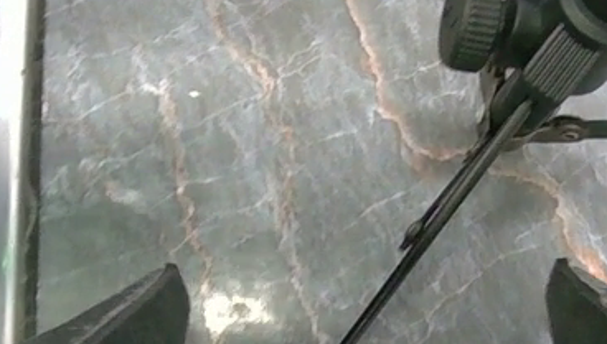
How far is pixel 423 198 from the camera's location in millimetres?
201

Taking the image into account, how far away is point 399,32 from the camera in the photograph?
219mm

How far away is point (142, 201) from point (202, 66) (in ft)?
0.141

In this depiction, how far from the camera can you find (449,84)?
214 mm

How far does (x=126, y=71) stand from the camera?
8.16 inches

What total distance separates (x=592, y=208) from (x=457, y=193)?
69 millimetres

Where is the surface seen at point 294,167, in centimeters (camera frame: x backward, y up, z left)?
(-20.1, 0.1, 0.2)

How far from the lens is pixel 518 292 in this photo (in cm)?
19.4

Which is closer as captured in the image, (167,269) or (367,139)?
(167,269)

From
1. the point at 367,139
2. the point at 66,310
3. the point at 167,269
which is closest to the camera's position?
the point at 167,269

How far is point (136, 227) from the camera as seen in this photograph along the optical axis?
192 mm

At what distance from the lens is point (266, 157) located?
20.2 centimetres

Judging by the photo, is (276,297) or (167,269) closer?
(167,269)

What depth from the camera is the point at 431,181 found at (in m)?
0.203

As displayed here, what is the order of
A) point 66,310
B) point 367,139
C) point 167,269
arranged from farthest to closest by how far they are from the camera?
point 367,139 → point 66,310 → point 167,269

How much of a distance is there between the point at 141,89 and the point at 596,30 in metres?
0.124

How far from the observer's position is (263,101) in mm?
207

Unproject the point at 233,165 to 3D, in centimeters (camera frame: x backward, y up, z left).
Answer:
(-20.0, 0.2, 1.9)

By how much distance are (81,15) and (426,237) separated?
0.400 ft

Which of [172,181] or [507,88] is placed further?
[172,181]

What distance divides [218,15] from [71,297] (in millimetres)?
90

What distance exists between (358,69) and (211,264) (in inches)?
2.83

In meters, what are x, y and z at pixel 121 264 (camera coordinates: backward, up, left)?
(-0.189, -0.024, 0.047)
